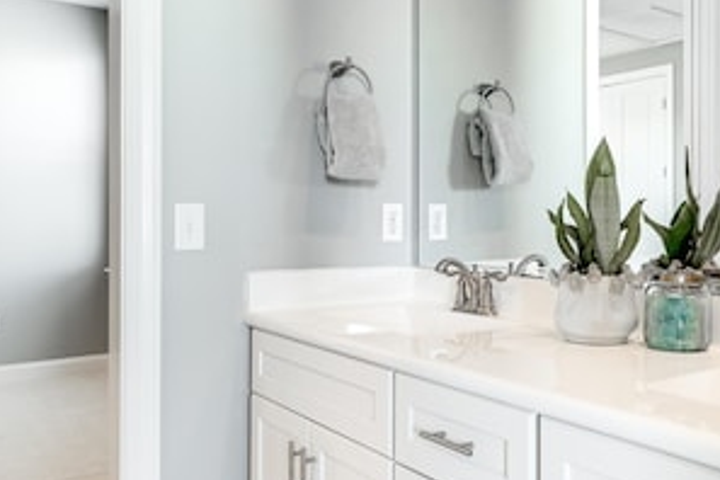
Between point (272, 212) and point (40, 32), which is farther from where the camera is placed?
point (40, 32)

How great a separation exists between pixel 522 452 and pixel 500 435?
5 cm

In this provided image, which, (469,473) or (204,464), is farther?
(204,464)

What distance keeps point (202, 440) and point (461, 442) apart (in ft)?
2.81

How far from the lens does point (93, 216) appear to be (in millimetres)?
5349

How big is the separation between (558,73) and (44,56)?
434 centimetres

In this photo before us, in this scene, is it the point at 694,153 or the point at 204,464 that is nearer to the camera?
the point at 694,153

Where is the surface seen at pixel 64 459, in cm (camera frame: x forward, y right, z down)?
(343, -128, 97)

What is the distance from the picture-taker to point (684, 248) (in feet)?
4.42

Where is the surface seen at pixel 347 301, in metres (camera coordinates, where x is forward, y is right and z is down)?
(1.95, -0.02, 0.16)

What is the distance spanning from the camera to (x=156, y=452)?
1.70 metres

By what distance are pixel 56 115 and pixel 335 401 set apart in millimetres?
4399

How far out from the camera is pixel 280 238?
186 cm

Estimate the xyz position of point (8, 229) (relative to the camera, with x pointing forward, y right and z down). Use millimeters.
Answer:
(5072, -2218, -65)

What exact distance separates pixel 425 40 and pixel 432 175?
0.38 metres

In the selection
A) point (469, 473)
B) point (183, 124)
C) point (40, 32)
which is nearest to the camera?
point (469, 473)

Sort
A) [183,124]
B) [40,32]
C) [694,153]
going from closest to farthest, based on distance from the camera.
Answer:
[694,153] → [183,124] → [40,32]

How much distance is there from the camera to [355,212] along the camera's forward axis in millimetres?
1976

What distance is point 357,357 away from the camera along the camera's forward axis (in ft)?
4.47

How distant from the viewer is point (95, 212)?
5.35m

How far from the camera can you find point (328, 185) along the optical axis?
6.33ft

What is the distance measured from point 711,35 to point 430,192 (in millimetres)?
885

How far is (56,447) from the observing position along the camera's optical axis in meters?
3.62
